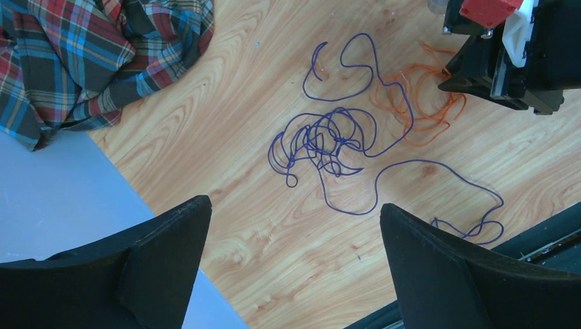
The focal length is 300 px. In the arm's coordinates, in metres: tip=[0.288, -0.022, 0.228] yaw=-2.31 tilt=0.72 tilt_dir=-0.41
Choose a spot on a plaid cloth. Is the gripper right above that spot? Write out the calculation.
Plaid cloth: pixel (93, 53)
Where the gripper would land: (346, 150)
Gap right in the picture ~ -0.301 m
Gap up in the picture ~ 0.110 m
Picture right, in the arm's axes = (cos(yaw), sin(yaw)) = (cos(-2.31), sin(-2.31)) = (-0.674, -0.739)
Picture up, in the arm's axes = (-sin(yaw), cos(yaw)) = (0.739, -0.674)
Move = gap right * picture right + gap up * picture up = -0.301 * (-0.674, -0.739) + 0.110 * (0.739, -0.674) = (0.284, 0.148) m
Goal = tip + move = (0.288, -0.022) + (0.284, 0.148) = (0.572, 0.126) m
Length of the move = sqrt(0.284**2 + 0.148**2) = 0.320 m
Lined up (within 0.02 m)? 0.320 >= 0.02, so no
